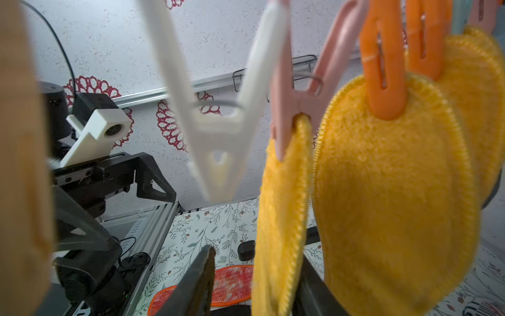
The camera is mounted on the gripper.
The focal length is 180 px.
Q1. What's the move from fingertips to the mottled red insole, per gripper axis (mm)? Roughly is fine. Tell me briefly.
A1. That's 40mm left, 295mm down and 162mm forward.

